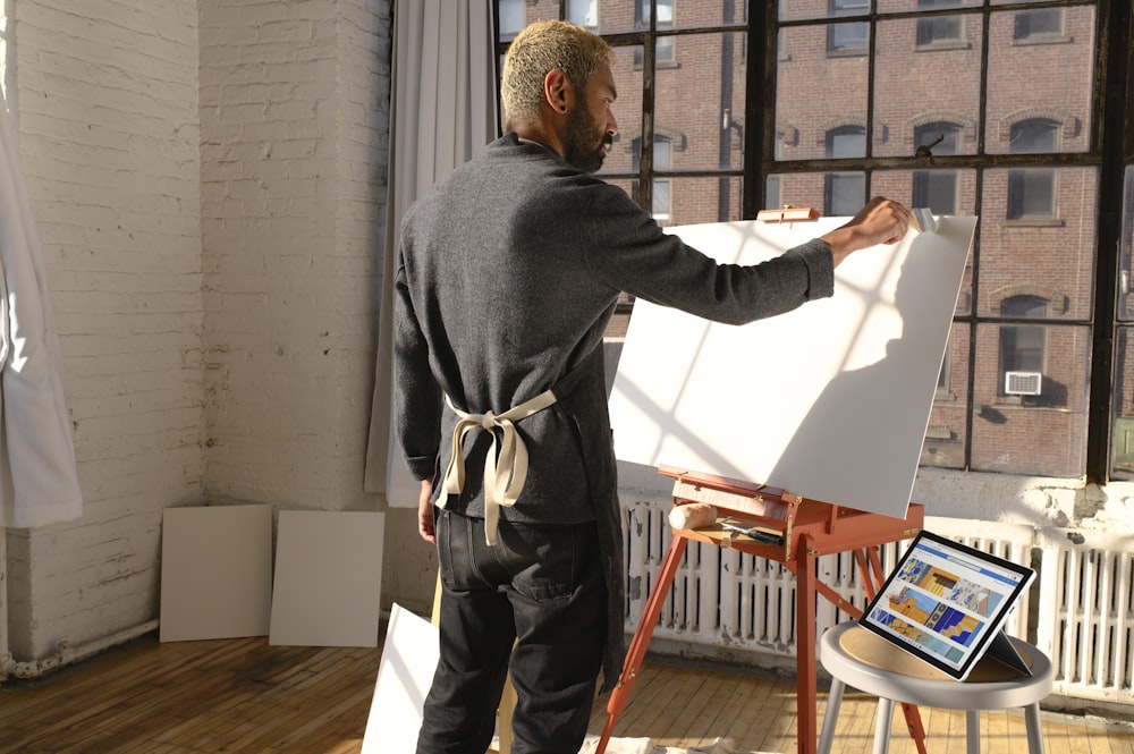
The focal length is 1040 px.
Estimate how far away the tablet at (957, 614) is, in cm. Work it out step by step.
Edge pixels: (977, 549), (916, 657)
Physical size ≈ 20.9 cm
Size in the image = √((977 - 916)² + (657 - 549)²) = 124 px
Distance from the camera = focal length · physical size / size in the image = 1040 · 20.9 / 124 = 175.3 cm
